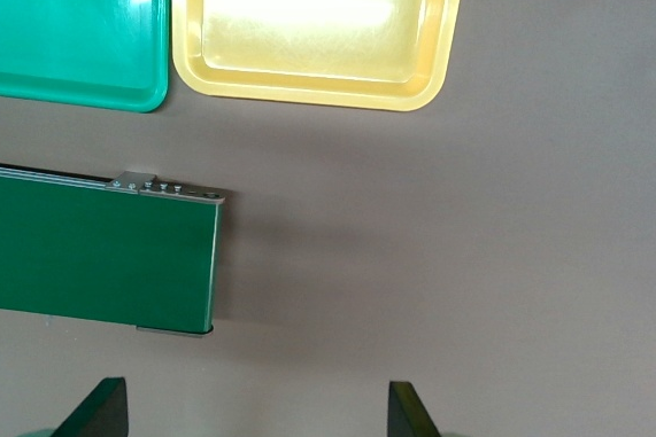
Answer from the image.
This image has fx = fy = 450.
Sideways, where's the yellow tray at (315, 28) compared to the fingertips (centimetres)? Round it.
right by 4 cm

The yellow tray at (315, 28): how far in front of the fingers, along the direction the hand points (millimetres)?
305 mm

